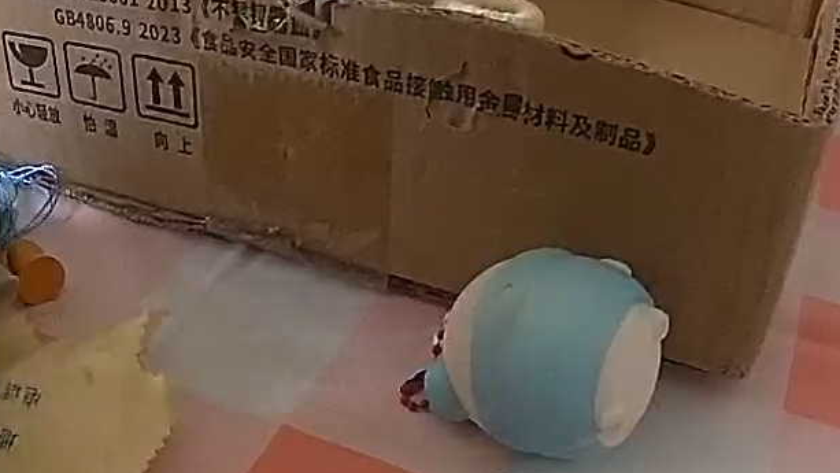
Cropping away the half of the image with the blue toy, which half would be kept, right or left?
left
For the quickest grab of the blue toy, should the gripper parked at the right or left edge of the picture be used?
right
